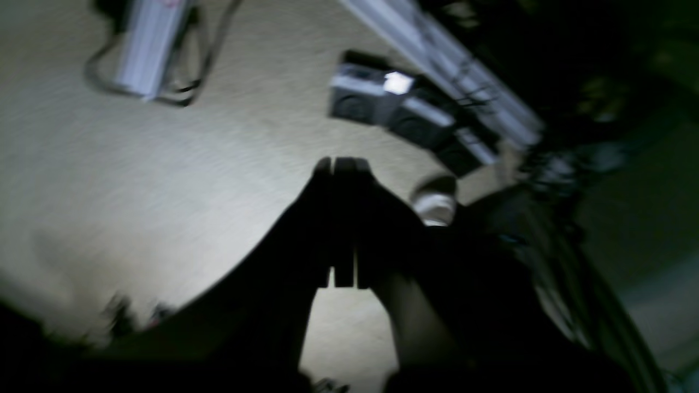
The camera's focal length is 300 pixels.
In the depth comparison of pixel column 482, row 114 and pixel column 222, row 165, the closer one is pixel column 482, row 114.
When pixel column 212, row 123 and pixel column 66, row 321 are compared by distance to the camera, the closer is pixel column 212, row 123.
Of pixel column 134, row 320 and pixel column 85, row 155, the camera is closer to pixel column 85, row 155.
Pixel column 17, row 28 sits 0.53 metres from the camera.
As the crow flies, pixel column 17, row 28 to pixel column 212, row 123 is 0.37 metres.
